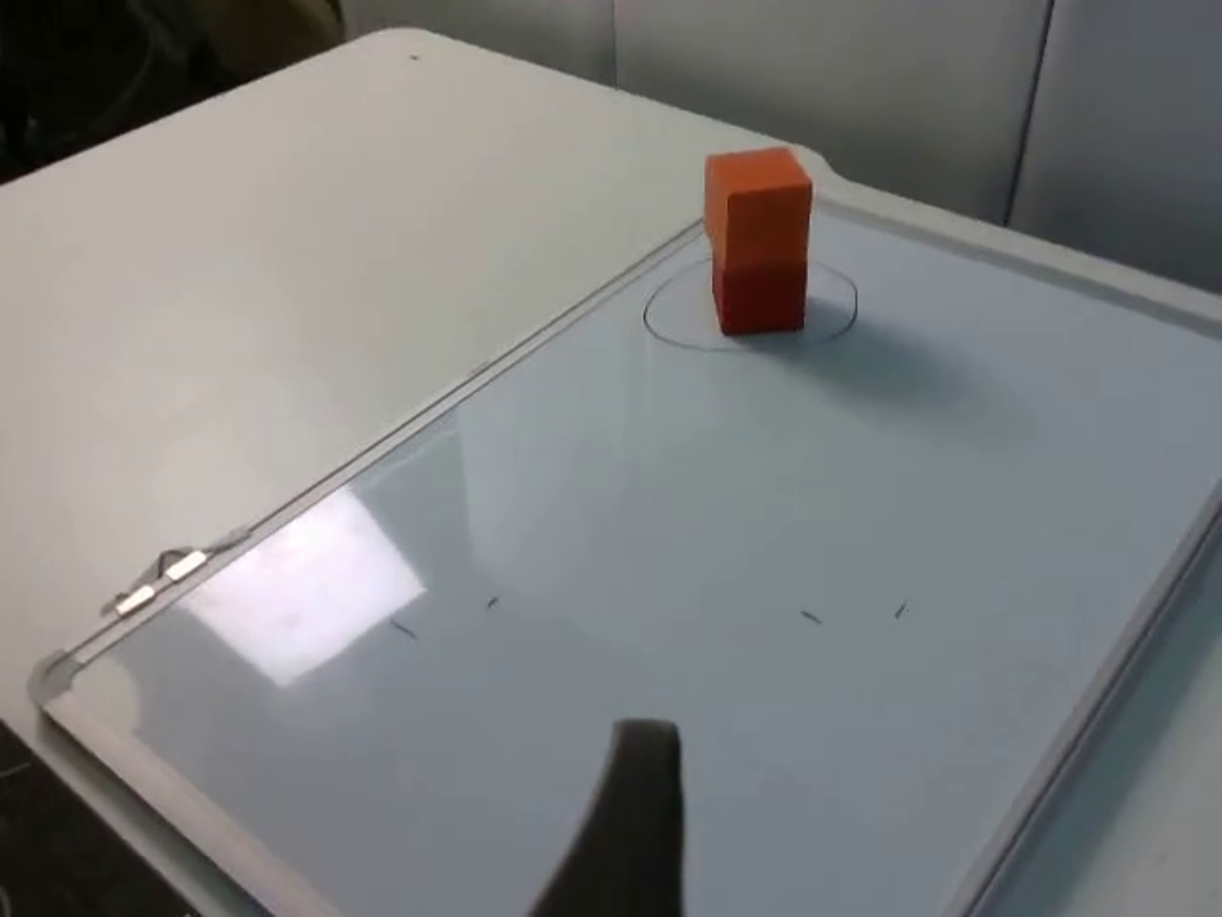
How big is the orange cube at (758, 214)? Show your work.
True size ≈ 6.5 cm
Edges: (758, 151), (758, 266)
Apparent size = 266 - 151 = 115 px
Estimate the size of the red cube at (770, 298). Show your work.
True size ≈ 5.3 cm
Edges: (716, 298), (804, 298)
Apparent size = 804 - 716 = 88 px
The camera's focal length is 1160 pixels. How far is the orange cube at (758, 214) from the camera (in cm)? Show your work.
Depth = focal length × true size / apparent size = 1160 × 6.5 / 115 = 65.6 cm
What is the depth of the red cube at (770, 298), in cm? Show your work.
Depth = focal length × true size / apparent size = 1160 × 5.3 / 88 = 69.9 cm
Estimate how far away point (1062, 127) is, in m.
0.817
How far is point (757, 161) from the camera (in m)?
0.665
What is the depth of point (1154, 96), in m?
0.763
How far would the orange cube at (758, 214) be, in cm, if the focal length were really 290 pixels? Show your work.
Depth = focal length × true size / apparent size = 290 × 6.5 / 115 = 16.4 cm
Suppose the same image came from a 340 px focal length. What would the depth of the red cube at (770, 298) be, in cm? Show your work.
Depth = focal length × true size / apparent size = 340 × 5.3 / 88 = 20.5 cm
